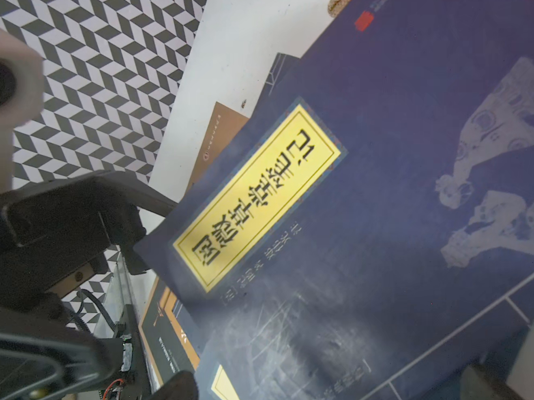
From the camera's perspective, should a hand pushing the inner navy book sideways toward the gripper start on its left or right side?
right
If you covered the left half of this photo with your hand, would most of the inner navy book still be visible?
yes
